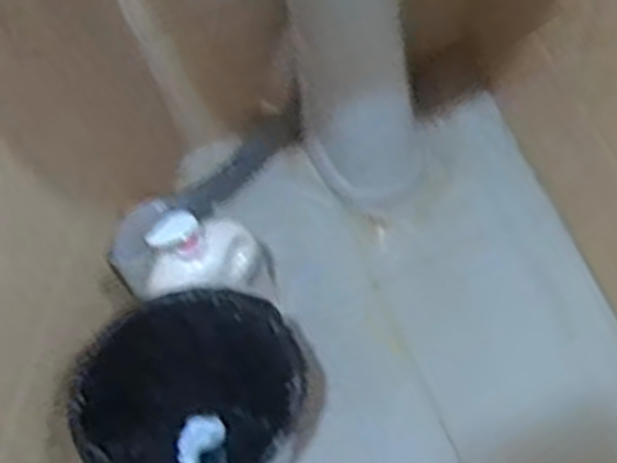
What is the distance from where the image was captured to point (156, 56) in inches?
49.08

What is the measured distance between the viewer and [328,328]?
1332mm

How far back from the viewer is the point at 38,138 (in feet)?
3.317

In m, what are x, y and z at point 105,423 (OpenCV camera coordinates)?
(-0.228, 0.227, 1.112)

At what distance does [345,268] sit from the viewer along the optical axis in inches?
53.77

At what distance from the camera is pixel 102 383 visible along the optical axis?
3.623ft

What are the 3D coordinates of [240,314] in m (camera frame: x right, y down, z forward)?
(-0.072, 0.098, 1.088)

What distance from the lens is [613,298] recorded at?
126.9cm

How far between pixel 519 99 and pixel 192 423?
0.659m

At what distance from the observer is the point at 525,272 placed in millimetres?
1329

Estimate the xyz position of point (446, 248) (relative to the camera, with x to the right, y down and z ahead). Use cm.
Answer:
(21.2, 2.6, 135.3)

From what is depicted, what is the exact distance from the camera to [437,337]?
4.251 ft

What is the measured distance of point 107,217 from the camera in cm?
119.7

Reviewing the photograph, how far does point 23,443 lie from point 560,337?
0.708m
